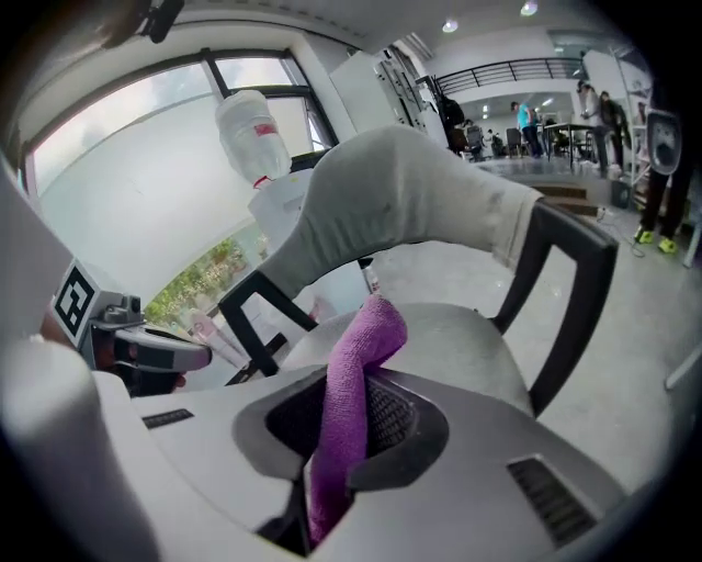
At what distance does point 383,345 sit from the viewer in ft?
0.330

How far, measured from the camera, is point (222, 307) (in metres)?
0.256

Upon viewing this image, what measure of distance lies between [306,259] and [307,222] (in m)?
0.091

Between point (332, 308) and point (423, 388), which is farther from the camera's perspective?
point (332, 308)

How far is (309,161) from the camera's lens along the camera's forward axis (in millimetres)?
1354

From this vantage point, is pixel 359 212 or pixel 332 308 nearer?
pixel 359 212

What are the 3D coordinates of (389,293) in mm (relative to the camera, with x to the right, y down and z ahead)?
(277, 64, 1080)

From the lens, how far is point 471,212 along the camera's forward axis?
21.8cm

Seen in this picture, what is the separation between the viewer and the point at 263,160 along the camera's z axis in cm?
58.6

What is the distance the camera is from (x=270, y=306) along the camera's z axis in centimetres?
70.4

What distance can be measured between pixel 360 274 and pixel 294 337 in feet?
1.720

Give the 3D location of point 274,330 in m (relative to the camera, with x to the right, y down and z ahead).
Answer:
(-0.487, 0.312, 1.030)

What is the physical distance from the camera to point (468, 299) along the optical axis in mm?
786

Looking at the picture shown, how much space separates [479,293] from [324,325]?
873 millimetres

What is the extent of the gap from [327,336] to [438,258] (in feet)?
3.795

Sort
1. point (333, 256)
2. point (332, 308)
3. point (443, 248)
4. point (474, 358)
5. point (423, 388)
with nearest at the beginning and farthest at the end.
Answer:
1. point (423, 388)
2. point (474, 358)
3. point (333, 256)
4. point (332, 308)
5. point (443, 248)

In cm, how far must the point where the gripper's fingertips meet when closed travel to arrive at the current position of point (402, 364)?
17.6

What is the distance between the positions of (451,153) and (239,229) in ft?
4.375

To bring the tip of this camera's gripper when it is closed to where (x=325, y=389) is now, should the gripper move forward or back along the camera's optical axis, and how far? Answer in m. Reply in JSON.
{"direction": "back", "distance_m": 0.024}

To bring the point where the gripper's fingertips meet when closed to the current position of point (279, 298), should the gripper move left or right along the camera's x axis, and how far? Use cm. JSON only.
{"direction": "left", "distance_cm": 15.3}

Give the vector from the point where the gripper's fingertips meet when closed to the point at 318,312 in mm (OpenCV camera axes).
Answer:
(-151, 99, 769)

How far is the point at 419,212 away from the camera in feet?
1.003

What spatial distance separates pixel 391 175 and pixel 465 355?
355 millimetres

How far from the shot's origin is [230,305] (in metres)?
0.272

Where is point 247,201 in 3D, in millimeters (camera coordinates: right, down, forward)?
(-777, -638, 1089)

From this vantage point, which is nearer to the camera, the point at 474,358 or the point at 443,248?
the point at 474,358

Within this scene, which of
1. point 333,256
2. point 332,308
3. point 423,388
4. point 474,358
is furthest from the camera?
point 332,308
